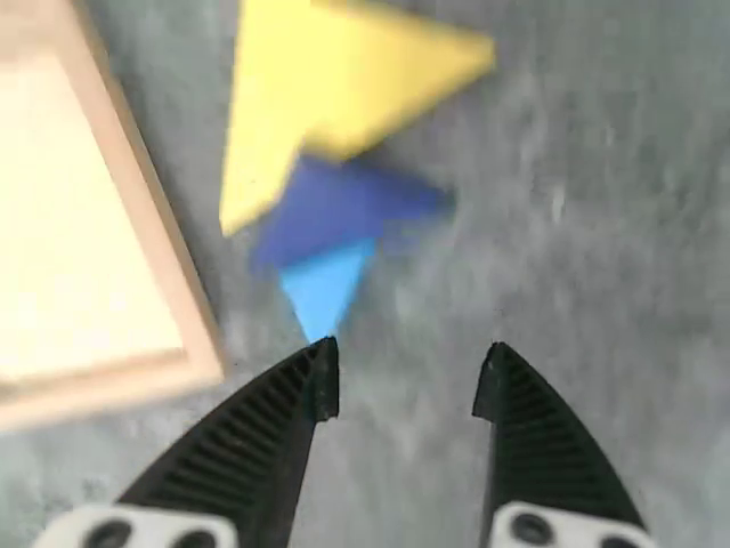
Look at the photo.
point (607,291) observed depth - 17cm
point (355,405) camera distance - 19cm
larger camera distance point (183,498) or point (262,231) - point (262,231)
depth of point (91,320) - 18cm
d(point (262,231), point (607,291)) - 11cm
